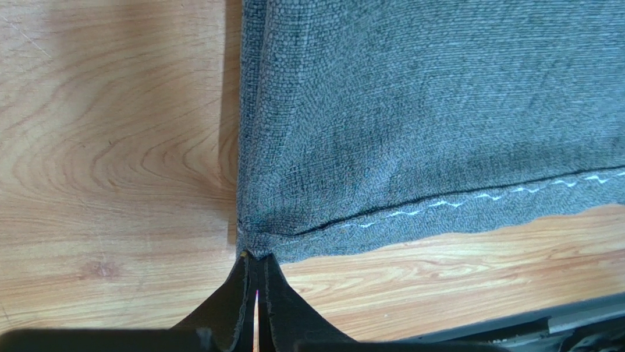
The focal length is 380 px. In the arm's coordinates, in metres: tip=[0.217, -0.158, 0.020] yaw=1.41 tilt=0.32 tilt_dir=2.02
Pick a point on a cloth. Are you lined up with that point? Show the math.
Cloth: at (433, 109)
Spot straight below the gripper: (247, 234)
Offset right in the picture ≈ 0.071 m
Offset up in the picture ≈ 0.052 m
Picture right, in the arm's axes = (cos(yaw), sin(yaw)) = (cos(1.41), sin(1.41)) = (0.160, 0.987)
Picture up, in the arm's axes = (-sin(yaw), cos(yaw)) = (-0.987, 0.160)
Move = offset right × picture right + offset up × picture up = 0.071 × (0.160, 0.987) + 0.052 × (-0.987, 0.160) = (-0.040, 0.078) m
Target = tip + move = (0.217, -0.158) + (-0.040, 0.078) = (0.177, -0.080) m
Length of the move = √((-0.040)² + 0.078²) = 0.088 m
Lined up (within 0.02 m)? 0.088 ≥ 0.02, so no
